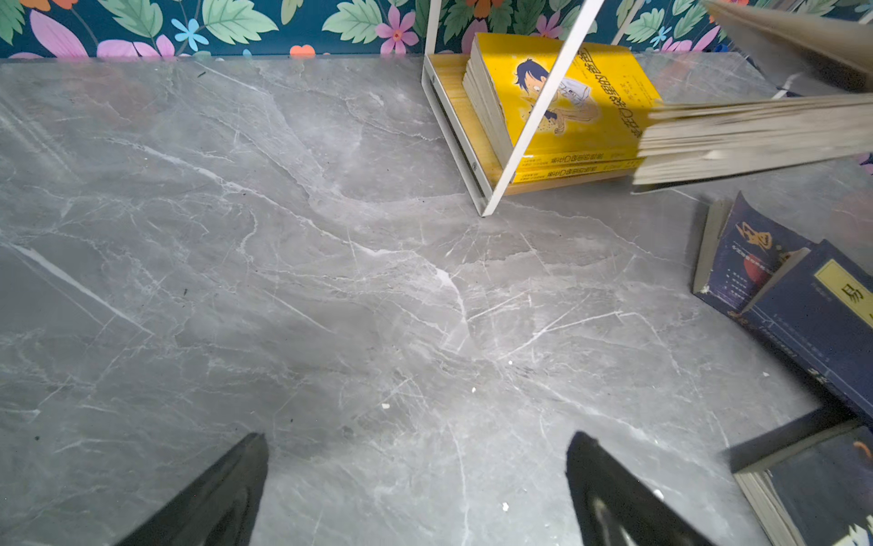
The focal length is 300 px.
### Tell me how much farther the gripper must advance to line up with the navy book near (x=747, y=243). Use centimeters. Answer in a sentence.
Along the tool axis, the navy book near (x=747, y=243) sits beyond the tool tip by 25.1 centimeters.

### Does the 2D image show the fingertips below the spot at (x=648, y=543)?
No.

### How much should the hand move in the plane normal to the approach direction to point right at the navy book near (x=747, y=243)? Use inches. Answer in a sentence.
To line the gripper up with the navy book near (x=747, y=243) in its own frame, it should move 14.5 inches right and 1.3 inches down.

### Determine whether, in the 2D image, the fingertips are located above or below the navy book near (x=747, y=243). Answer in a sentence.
In the 2D image, the fingertips are below the navy book near (x=747, y=243).

